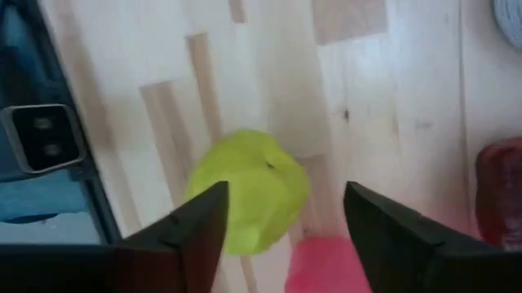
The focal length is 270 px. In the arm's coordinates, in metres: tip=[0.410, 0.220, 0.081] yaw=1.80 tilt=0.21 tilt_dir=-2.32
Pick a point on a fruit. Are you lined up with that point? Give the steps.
Fruit: at (245, 191)
Spot straight below the gripper: (289, 163)
Gap right in the picture ≈ -0.023 m
Gap up in the picture ≈ -0.011 m
Picture right, in the arm's axes = (cos(yaw), sin(yaw)) = (cos(1.80), sin(1.80)) = (-0.227, 0.974)
Picture up, in the arm's axes = (-sin(yaw), cos(yaw)) = (-0.974, -0.227)
Move = gap right · picture right + gap up · picture up = -0.023 · (-0.227, 0.974) + (-0.011) · (-0.974, -0.227) = (0.016, -0.020) m
Target = tip + move = (0.410, 0.220) + (0.016, -0.020) = (0.426, 0.200) m
Distance to move = √(0.016² + (-0.020)²) = 0.026 m
Lined up (within 0.02 m)? 0.026 ≥ 0.02, so no
